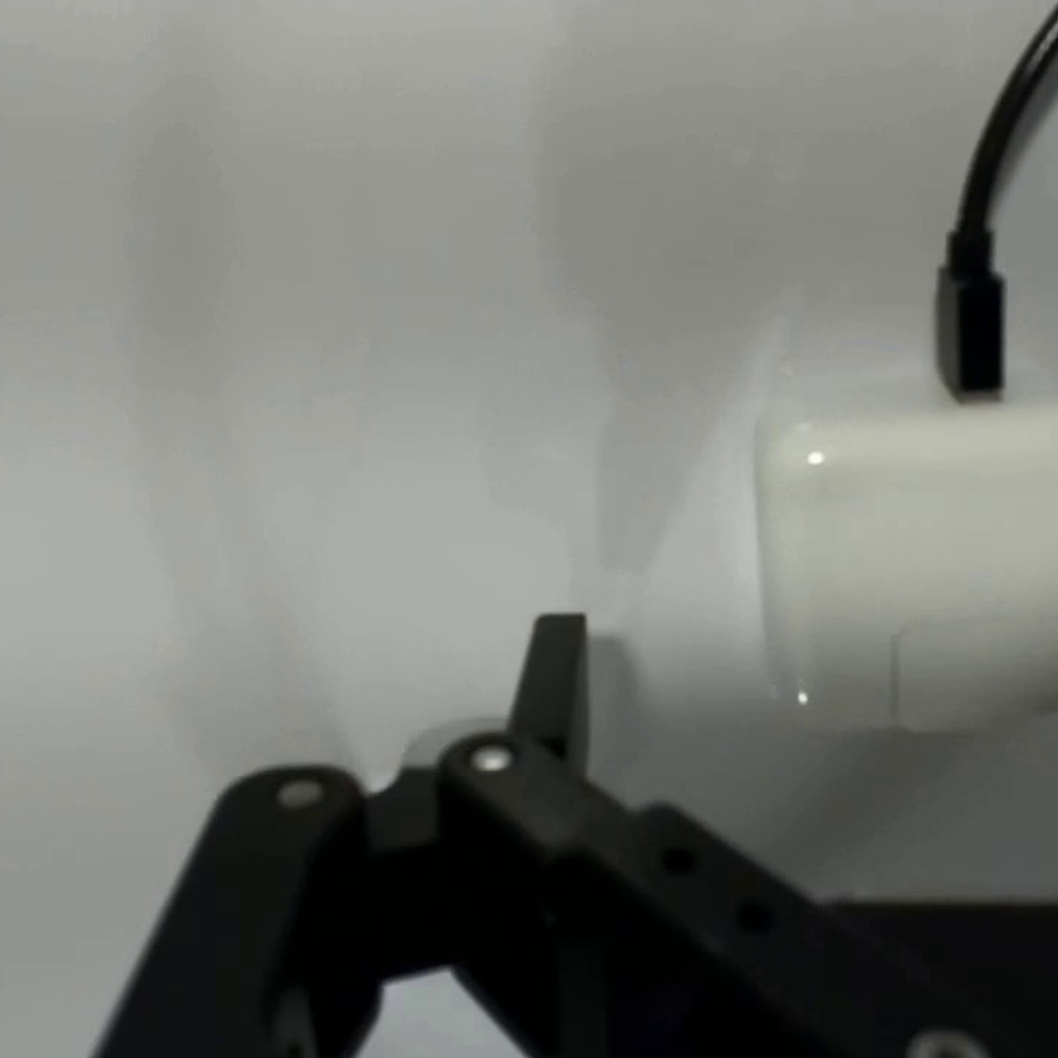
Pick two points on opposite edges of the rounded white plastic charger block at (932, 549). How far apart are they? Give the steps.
Real span ≈ 4.7 cm
Opposite edges: (927, 408), (939, 733)
Span in the image = √((939 - 927)² + (733 - 408)²) = 325 px
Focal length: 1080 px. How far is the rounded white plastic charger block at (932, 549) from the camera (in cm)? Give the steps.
Distance from the camera = focal length · real span / span in the image = 1080 · 4.7 / 325 = 15.6 cm
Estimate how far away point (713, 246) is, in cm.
15.9
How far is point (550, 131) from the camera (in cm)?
15.3
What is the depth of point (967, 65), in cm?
14.8
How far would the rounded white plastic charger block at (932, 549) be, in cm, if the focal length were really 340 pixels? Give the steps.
Distance from the camera = focal length · real span / span in the image = 340 · 4.7 / 325 = 4.9 cm
